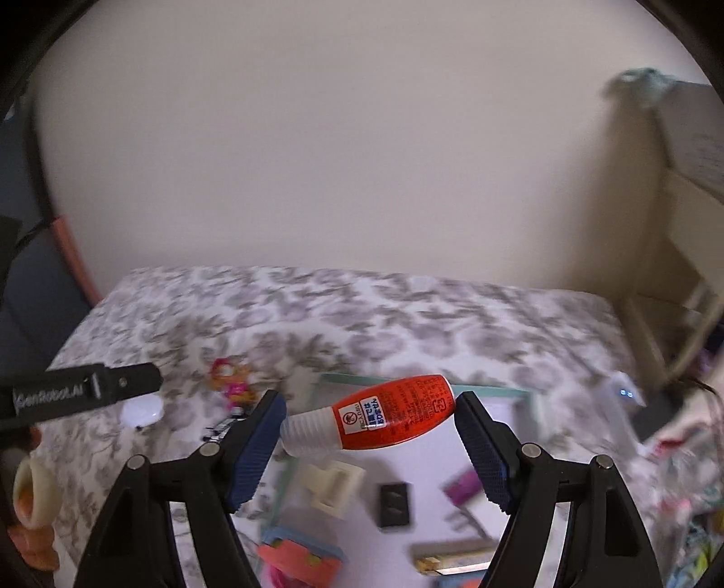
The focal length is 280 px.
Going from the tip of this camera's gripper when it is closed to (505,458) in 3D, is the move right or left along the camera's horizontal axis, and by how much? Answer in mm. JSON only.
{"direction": "right", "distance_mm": 41}

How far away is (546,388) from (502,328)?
0.365 ft

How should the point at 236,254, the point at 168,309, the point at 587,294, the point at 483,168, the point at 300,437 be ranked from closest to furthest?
the point at 300,437 < the point at 483,168 < the point at 587,294 < the point at 168,309 < the point at 236,254

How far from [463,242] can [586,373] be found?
28.0 cm

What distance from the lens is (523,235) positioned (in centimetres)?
38.9

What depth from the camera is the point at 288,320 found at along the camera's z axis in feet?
1.359

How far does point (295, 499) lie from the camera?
0.223m

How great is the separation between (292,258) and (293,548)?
48.8 cm

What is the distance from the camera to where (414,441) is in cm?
26.1

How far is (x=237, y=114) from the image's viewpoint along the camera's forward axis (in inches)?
14.06

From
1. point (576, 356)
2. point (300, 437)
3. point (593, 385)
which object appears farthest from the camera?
point (576, 356)

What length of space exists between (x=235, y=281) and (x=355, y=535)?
0.496 m

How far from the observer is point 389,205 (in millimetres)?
419

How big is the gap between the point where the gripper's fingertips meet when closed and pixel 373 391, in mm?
11

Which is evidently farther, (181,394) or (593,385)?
(181,394)

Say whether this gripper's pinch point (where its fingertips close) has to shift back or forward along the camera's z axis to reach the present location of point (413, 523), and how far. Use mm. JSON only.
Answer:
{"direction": "forward", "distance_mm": 69}

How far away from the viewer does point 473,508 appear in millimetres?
181

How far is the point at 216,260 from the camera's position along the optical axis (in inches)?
23.39

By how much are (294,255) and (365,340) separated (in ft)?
0.854

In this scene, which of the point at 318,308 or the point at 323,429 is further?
the point at 318,308

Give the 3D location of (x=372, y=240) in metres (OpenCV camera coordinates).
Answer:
(0.009, -0.134, 0.466)

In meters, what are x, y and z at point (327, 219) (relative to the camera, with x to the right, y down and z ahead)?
(-0.070, -0.173, 0.461)

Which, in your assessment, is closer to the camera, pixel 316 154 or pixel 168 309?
pixel 316 154

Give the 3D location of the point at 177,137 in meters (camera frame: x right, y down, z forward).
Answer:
(-0.410, -0.391, 0.398)

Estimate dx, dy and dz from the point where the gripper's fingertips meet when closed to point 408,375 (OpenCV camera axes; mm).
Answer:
(48, 31, 195)

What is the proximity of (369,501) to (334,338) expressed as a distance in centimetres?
22.0

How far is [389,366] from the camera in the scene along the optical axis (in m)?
0.337
